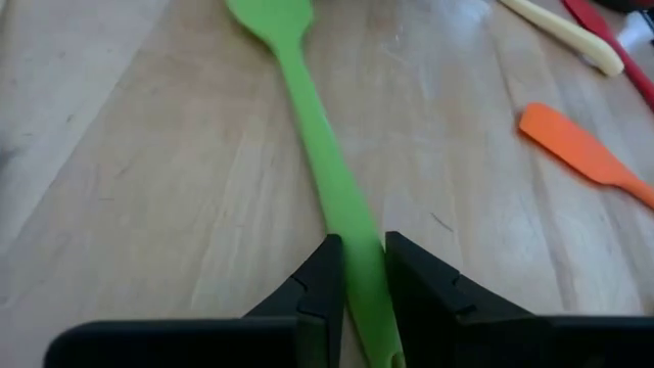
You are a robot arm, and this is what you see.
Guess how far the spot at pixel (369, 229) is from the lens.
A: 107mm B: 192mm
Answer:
A
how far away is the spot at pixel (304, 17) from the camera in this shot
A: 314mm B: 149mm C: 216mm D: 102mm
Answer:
B
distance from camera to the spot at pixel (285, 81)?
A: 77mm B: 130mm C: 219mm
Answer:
B
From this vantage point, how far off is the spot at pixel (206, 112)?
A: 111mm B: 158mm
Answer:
A
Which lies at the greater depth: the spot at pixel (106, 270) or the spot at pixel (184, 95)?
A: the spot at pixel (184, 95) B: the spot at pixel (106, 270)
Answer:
A
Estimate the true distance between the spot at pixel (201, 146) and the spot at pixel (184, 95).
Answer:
21mm
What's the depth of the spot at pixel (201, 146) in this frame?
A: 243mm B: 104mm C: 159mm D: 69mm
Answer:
B
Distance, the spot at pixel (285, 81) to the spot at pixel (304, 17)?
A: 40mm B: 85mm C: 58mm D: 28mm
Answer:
A
